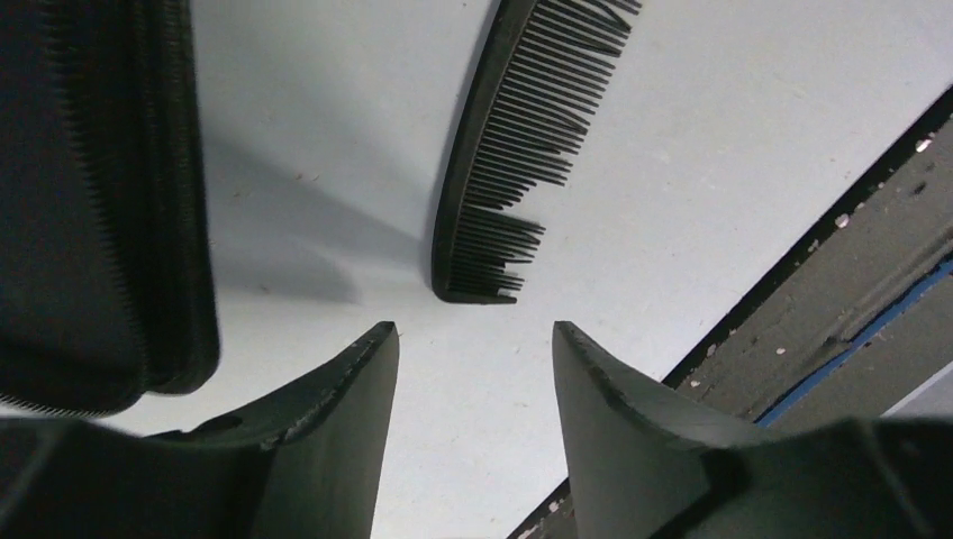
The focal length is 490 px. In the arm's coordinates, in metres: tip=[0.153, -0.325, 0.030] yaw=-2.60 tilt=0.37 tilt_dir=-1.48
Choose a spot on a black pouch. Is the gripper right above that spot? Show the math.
Black pouch: at (107, 294)
Going straight down, the gripper lands at: (466, 298)
Gap right in the picture ≈ -0.078 m
Gap up in the picture ≈ 0.040 m
Picture right, in the arm's axes = (cos(yaw), sin(yaw)) = (cos(-2.60), sin(-2.60)) = (-0.857, -0.516)
Picture up, in the arm's axes = (-sin(yaw), cos(yaw)) = (0.516, -0.857)
Move = gap right × picture right + gap up × picture up = -0.078 × (-0.857, -0.516) + 0.040 × (0.516, -0.857) = (0.087, 0.006) m
Target = tip + move = (0.153, -0.325) + (0.087, 0.006) = (0.240, -0.319) m
Distance to move = √(0.087² + 0.006²) = 0.087 m
Lined up (within 0.02 m)? 0.087 ≥ 0.02, so no
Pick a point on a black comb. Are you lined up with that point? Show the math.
Black comb: at (557, 38)
Going straight down, the gripper lands at: (466, 298)
Gap right in the picture ≈ 0.026 m
Gap up in the picture ≈ 0.080 m
Picture right, in the arm's axes = (cos(yaw), sin(yaw)) = (cos(-2.60), sin(-2.60)) = (-0.857, -0.516)
Picture up, in the arm's axes = (-sin(yaw), cos(yaw)) = (0.516, -0.857)
Move = gap right × picture right + gap up × picture up = 0.026 × (-0.857, -0.516) + 0.080 × (0.516, -0.857) = (0.019, -0.082) m
Target = tip + move = (0.153, -0.325) + (0.019, -0.082) = (0.172, -0.407) m
Distance to move = √(0.019² + (-0.082)²) = 0.084 m
Lined up (within 0.02 m)? 0.084 ≥ 0.02, so no
